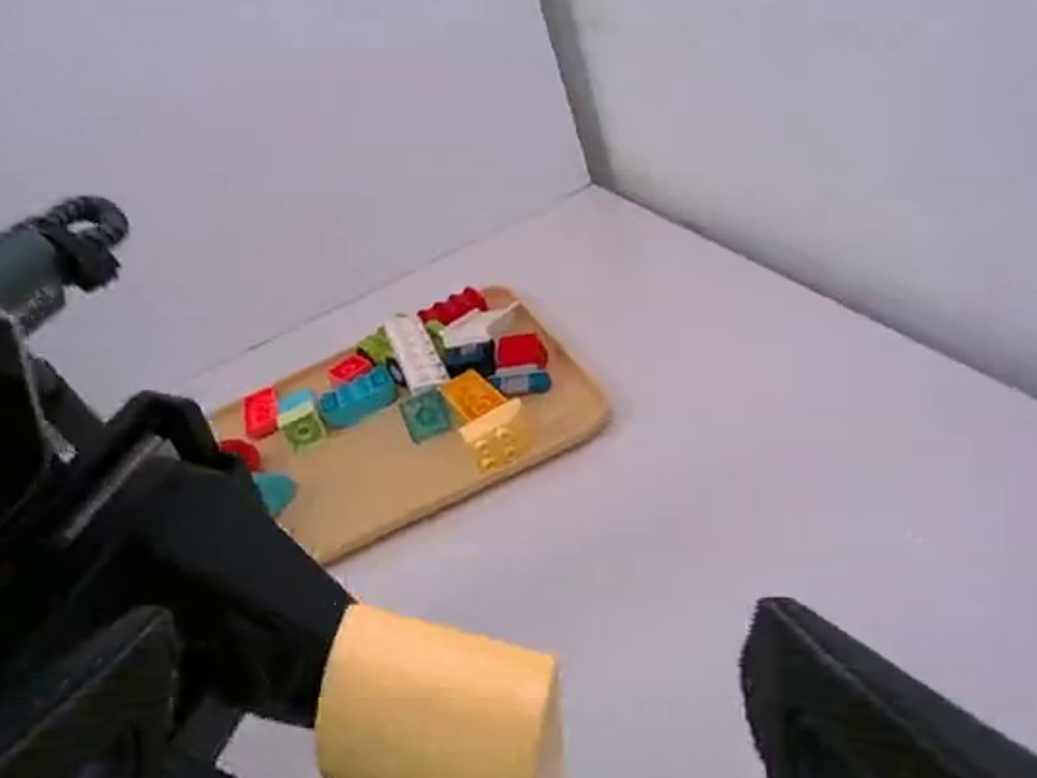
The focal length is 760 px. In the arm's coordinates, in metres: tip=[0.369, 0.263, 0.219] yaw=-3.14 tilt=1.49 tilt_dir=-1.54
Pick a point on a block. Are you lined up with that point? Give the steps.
Block: pixel (436, 717)
Spot straight below the gripper: (487, 684)
Error right in the picture ~ -0.007 m
Error up in the picture ~ -0.002 m
Picture right, in the arm's axes = (cos(yaw), sin(yaw)) = (cos(-3.14), sin(-3.14)) = (-1.000, -0.002)
Picture up, in the arm's axes = (-sin(yaw), cos(yaw)) = (0.002, -1.000)
Move = error right * picture right + error up * picture up = -0.007 * (-1.000, -0.002) + (-0.002) * (0.002, -1.000) = (0.007, 0.002) m
Goal = tip + move = (0.369, 0.263) + (0.007, 0.002) = (0.376, 0.265) m
Distance to move = sqrt(0.007**2 + 0.002**2) = 0.007 m
Lined up (within 0.02 m)? 0.007 < 0.02, so yes
